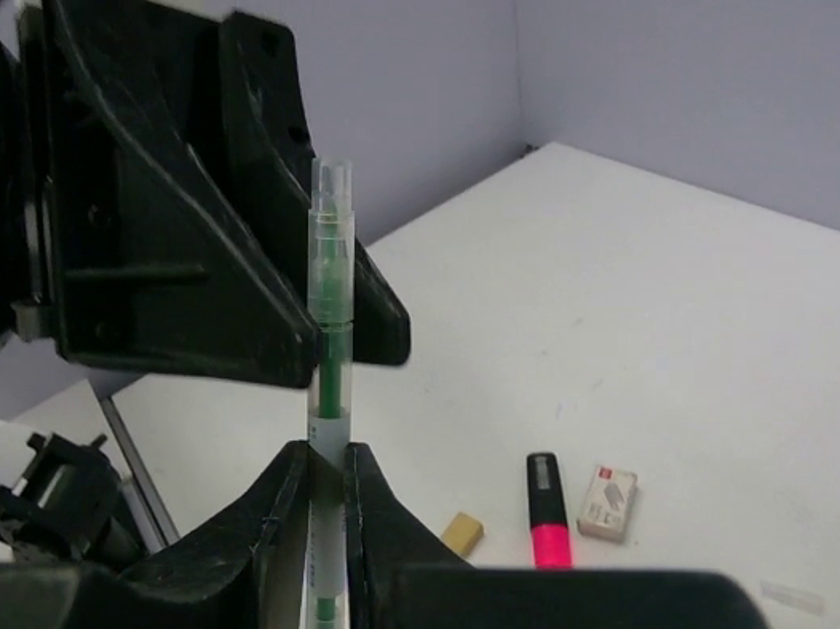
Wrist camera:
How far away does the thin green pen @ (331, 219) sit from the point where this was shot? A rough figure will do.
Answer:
roughly 14 centimeters
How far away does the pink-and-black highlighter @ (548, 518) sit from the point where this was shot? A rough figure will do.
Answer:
roughly 47 centimeters
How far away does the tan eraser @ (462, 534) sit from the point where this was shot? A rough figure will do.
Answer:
roughly 48 centimeters
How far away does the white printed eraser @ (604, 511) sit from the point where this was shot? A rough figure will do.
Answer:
roughly 46 centimeters
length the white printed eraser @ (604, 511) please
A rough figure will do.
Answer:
roughly 5 centimeters
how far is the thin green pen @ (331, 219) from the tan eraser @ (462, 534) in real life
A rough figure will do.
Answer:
roughly 38 centimeters
